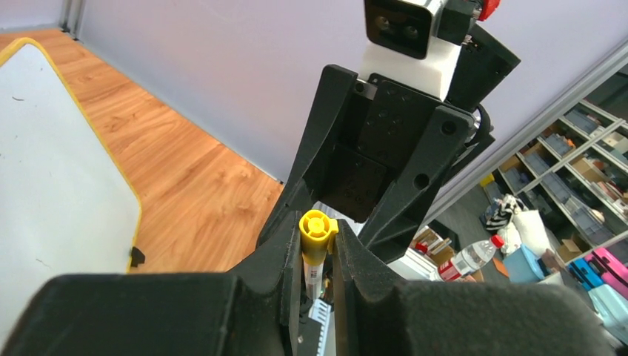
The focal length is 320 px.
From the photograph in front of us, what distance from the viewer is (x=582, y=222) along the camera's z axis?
3708mm

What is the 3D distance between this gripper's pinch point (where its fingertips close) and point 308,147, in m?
0.060

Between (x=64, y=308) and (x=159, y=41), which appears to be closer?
(x=64, y=308)

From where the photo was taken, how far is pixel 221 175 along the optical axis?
0.719m

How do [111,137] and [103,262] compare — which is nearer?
[103,262]

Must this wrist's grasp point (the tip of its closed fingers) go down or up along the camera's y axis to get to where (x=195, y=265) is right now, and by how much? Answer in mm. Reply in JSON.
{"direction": "down", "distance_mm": 123}

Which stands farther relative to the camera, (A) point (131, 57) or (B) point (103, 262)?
(A) point (131, 57)

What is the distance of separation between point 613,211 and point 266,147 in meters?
4.400

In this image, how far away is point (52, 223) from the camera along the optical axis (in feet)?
1.010

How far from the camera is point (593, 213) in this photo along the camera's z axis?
3.654m

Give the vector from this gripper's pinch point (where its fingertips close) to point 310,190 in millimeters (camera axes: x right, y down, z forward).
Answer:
(-5, -13, 53)

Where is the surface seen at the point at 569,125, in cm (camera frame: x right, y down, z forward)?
(365.1, -81.4, 462.2)

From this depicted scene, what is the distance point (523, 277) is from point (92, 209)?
3.974 m

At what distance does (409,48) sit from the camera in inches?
7.34

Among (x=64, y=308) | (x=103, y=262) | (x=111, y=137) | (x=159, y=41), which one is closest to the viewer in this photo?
(x=64, y=308)

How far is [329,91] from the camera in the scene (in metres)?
0.196

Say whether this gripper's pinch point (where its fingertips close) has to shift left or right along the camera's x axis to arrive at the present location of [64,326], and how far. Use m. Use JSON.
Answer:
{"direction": "left", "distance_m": 0.024}

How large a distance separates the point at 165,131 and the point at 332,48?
41.5 cm

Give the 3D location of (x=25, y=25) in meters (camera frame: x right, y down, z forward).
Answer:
(-0.628, -0.332, 0.677)

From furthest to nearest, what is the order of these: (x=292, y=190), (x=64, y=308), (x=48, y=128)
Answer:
1. (x=48, y=128)
2. (x=292, y=190)
3. (x=64, y=308)

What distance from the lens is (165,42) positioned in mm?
772

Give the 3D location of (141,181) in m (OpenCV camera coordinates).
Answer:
(-0.327, 0.000, 0.582)

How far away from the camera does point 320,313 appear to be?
618mm

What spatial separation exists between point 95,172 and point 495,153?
76.8 centimetres

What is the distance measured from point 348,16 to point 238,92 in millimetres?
321

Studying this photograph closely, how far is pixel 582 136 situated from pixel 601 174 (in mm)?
721

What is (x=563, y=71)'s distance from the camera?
25.15 inches
